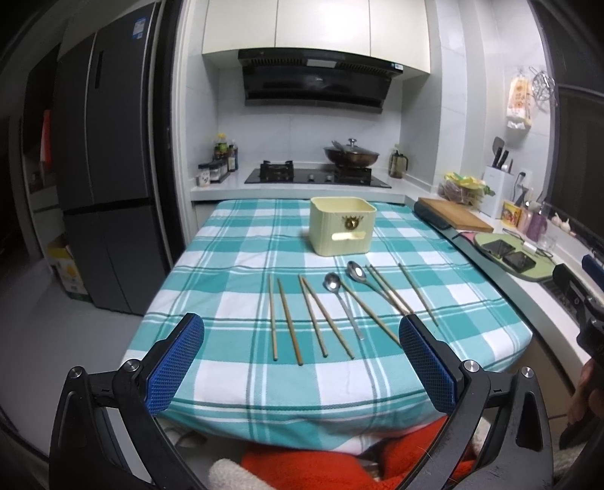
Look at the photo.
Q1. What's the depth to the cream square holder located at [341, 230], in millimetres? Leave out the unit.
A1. 590

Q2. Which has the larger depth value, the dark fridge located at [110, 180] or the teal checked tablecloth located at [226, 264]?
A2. dark fridge

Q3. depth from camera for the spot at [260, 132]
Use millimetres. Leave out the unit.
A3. 1400

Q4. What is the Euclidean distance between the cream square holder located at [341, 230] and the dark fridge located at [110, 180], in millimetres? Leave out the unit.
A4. 1145

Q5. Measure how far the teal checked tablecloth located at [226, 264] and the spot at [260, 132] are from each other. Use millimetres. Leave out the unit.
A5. 1174

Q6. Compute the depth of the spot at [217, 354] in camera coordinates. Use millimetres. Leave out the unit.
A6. 330

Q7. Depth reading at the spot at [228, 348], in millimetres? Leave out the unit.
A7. 345

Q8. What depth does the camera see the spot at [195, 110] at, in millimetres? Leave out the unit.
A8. 921

